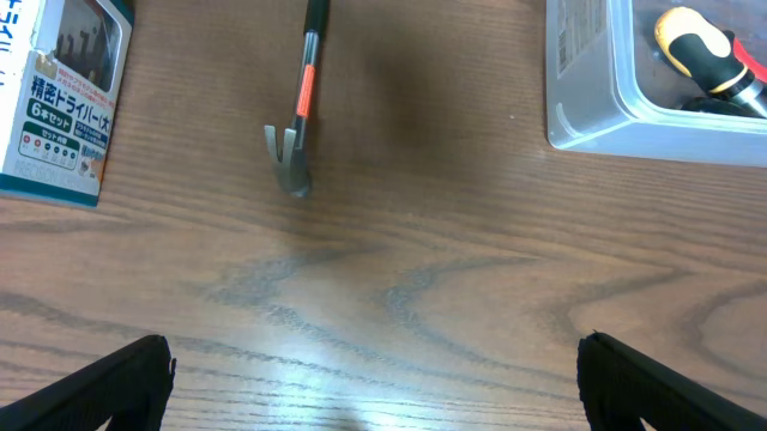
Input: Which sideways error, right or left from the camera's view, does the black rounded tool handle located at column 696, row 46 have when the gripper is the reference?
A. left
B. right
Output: B. right
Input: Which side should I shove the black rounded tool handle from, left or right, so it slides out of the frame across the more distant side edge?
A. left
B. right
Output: B. right
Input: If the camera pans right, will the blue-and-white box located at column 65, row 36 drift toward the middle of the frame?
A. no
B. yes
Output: A. no
